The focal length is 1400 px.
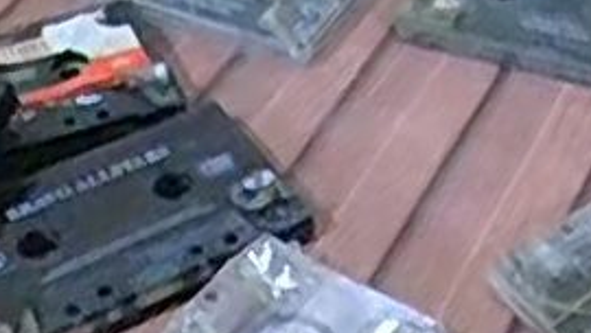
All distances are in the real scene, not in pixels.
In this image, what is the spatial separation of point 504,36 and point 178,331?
0.512 ft

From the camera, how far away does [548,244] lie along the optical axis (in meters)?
0.39

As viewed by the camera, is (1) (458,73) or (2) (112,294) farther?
(1) (458,73)

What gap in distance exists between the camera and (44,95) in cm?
44.9

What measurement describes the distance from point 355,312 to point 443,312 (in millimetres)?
27

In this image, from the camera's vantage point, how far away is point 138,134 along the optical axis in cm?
43.5

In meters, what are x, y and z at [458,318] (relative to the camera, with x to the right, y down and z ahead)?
(0.045, 0.042, 0.383)

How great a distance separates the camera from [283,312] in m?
0.38

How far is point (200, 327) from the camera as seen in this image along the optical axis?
0.38m

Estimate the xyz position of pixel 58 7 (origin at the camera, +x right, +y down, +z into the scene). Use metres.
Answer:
(-0.082, -0.055, 0.494)

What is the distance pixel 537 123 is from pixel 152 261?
12.9 centimetres

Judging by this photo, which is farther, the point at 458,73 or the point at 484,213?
the point at 458,73

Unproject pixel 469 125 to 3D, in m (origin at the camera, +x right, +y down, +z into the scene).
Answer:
(0.055, -0.013, 0.441)

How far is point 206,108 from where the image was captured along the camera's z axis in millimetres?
440

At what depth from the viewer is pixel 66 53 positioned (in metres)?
0.47

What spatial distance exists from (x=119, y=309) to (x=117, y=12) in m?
0.13

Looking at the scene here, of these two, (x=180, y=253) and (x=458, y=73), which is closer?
(x=180, y=253)

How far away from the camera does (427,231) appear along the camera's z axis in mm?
411

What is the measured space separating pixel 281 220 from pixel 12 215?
7.8cm

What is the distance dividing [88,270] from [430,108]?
0.402 ft

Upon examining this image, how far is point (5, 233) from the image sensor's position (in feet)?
1.34
